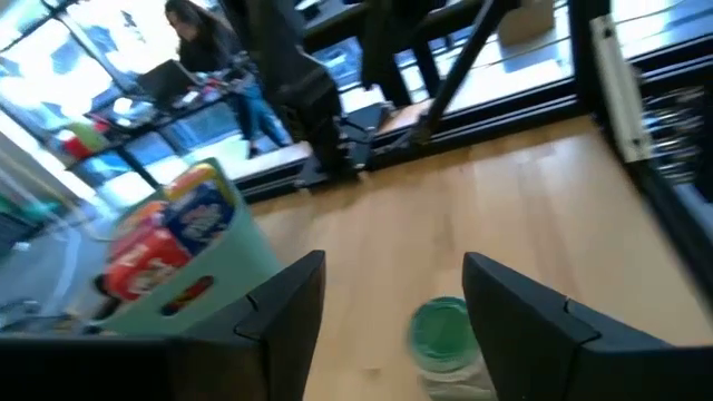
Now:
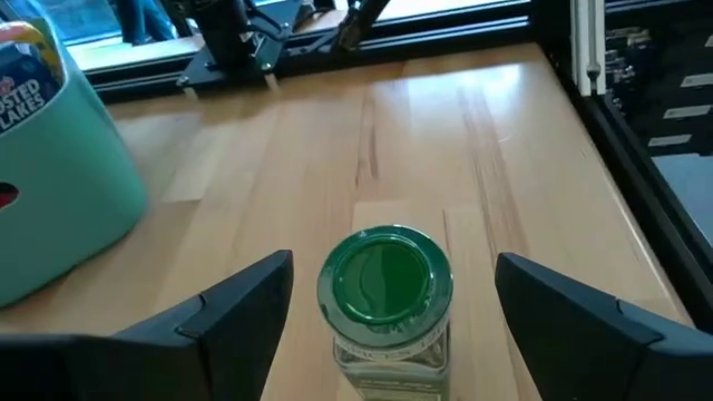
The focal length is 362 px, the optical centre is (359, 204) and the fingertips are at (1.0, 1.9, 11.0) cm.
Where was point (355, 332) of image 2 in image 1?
[426, 362]
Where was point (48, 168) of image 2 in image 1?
[231, 264]
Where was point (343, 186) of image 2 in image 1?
[426, 259]
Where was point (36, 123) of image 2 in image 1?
[228, 239]
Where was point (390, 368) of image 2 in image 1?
[455, 390]
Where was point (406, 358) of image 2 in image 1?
[460, 380]
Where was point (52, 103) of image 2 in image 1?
[234, 223]
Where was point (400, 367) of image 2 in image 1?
[461, 389]
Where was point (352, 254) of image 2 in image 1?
[425, 315]
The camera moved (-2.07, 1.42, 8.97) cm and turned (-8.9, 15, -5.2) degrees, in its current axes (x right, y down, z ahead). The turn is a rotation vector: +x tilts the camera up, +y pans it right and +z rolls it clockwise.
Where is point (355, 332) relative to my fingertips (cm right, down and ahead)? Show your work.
Same point in image 1: (426, 362)
Lens distortion: small
Corrected for the turn = (426, 362) rotated by (8.9, -15, 5.2) degrees = (318, 298)
Disparity in x = 318 − 355 = -37 px
Pixels from centre = 318 − 359 = -41 px
Depth = (focal length × move right − pixels from centre × move ahead) / disparity = (362 × (-2.07) − (-41) × 8.97) / (-37) = (-749.34 − (-367.77)) / (-37) = -381.57 / (-37) = 10.3 cm
Right of the camera = (x − centre x) × depth / focal length = (355 − 359) × 10.3 / 362 = -0.1 cm
Down from the camera = (y − centre y) × depth / focal length = (332 − 204) × 10.3 / 362 = 3.6 cm
From the fingertips = (right, down, depth) − fingertips = (-0.1, 3.6, 10.3) − (1.0, 1.9, 11.0) = (-1.1, 1.7, -0.7) cm
Would closing now pinch that exact spot? maybe
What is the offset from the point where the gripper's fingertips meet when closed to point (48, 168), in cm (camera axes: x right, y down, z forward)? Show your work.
Same point in image 1: (231, 264)
Lens distortion: small
Corrected for the turn = (231, 264) rotated by (8.9, -15, 5.2) degrees = (110, 193)
Disparity in x = 110 − 48 = 62 px
Pixels from centre = 110 − 359 = -249 px
Depth = (focal length × move right − pixels from centre × move ahead) / disparity = (362 × (-2.07) − (-249) × 8.97) / 62 = (-749.34 − (-2233.53)) / 62 = 1484.19 / 62 = 23.9 cm
Right of the camera ≈ -20.9 cm
Down from the camera ≈ -2.4 cm
From the fingertips = (right, down, depth) − fingertips = (-20.9, -2.4, 23.9) − (1.0, 1.9, 11.0) = (-21.9, -4.3, 12.9) cm
Would closing now pinch that exact spot? no
